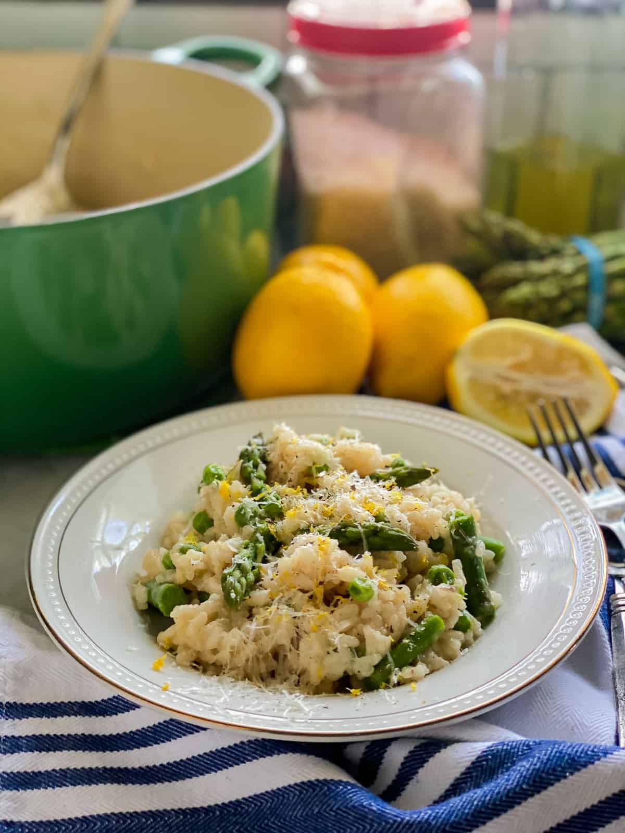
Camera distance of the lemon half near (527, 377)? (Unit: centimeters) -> 69.1 centimeters.
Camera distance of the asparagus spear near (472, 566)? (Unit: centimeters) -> 55.1 centimeters.
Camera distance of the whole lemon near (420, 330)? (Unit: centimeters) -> 68.8 centimeters.
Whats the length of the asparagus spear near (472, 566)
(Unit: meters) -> 0.044 meters.
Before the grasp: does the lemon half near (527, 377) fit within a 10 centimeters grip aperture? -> Yes.
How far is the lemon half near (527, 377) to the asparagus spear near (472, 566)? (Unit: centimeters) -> 16.4 centimeters.
